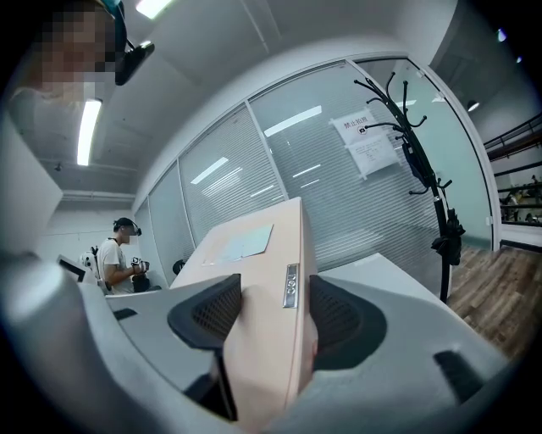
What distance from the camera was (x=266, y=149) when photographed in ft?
2.965

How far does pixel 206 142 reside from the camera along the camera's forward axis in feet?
3.739

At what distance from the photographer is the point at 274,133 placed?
2.914 ft

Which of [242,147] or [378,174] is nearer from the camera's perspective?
[378,174]

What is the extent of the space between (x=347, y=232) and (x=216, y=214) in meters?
1.046

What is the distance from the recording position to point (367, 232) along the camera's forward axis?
690 mm

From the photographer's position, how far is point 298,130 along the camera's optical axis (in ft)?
2.708

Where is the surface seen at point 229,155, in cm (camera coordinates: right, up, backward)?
(-38.6, 50.4, -103.3)

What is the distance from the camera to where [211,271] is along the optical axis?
139 mm

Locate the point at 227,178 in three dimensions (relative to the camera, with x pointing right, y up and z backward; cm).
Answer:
(-39.0, 29.5, -103.7)

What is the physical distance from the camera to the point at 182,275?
6.02 inches

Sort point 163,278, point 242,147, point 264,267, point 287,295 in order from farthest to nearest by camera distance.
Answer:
point 163,278 → point 242,147 → point 264,267 → point 287,295

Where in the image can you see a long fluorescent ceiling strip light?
[87, 132]

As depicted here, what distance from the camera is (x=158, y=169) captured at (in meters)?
1.460

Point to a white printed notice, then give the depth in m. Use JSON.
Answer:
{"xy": [366, 142], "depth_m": 0.656}

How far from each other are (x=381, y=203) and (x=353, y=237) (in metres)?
0.282

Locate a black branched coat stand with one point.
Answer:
(414, 141)

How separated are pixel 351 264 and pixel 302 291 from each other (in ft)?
2.590

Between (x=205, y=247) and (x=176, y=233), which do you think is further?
(x=176, y=233)

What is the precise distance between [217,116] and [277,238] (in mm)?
1504
